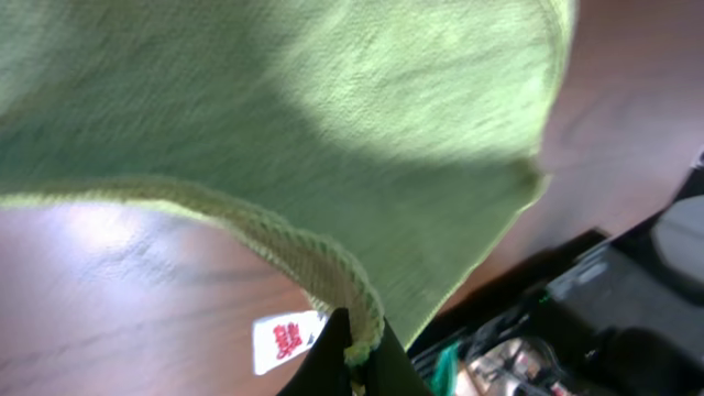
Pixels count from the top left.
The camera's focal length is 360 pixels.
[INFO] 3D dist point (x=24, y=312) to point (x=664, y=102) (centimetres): 58.9
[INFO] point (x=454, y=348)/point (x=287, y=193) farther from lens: point (x=454, y=348)
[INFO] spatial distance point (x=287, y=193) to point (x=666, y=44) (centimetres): 40.3
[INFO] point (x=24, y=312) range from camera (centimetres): 13.0
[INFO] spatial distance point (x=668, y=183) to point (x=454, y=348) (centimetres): 59.4
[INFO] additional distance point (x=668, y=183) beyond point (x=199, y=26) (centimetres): 53.4
